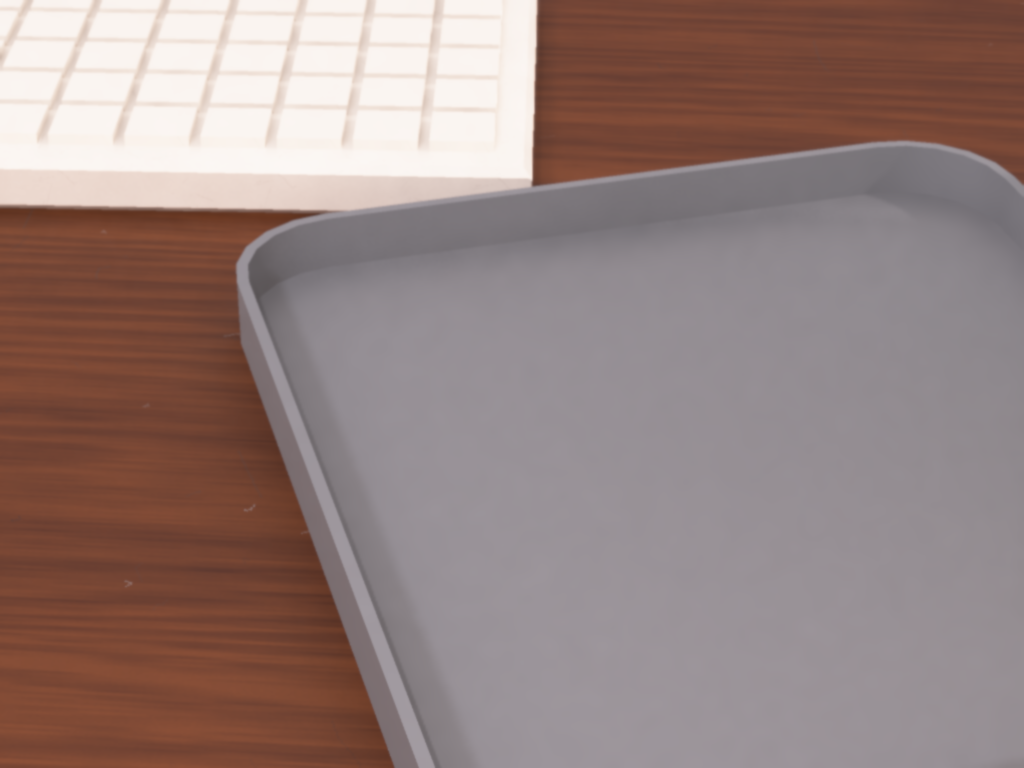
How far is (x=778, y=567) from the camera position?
46.1cm

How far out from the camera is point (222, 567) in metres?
0.464

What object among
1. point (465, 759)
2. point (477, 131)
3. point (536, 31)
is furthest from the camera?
point (536, 31)

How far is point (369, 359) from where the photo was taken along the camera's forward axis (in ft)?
1.716

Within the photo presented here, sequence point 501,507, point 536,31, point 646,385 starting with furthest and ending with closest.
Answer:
point 536,31 → point 646,385 → point 501,507

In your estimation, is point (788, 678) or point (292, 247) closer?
point (788, 678)

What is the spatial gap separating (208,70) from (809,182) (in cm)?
16.0

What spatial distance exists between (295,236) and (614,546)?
0.419ft

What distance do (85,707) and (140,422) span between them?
0.306ft

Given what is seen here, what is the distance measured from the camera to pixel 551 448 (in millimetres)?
494

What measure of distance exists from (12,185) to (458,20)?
0.135 m

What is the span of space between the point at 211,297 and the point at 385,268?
4.2 cm

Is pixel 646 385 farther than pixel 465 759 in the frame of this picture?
Yes

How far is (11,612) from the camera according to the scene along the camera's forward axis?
452 millimetres

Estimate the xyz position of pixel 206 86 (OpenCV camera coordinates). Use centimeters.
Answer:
(-8.0, -7.8, 61.2)

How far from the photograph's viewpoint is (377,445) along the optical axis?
1.623 ft

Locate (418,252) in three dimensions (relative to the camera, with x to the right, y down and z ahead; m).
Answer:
(-0.022, -0.032, 0.562)

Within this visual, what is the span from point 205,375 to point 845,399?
0.465 feet

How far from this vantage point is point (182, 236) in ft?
1.887

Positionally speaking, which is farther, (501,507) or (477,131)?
(477,131)

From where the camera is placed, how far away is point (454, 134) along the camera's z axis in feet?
1.919

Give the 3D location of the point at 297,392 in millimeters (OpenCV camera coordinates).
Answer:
(-47, 2, 512)

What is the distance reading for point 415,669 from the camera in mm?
434
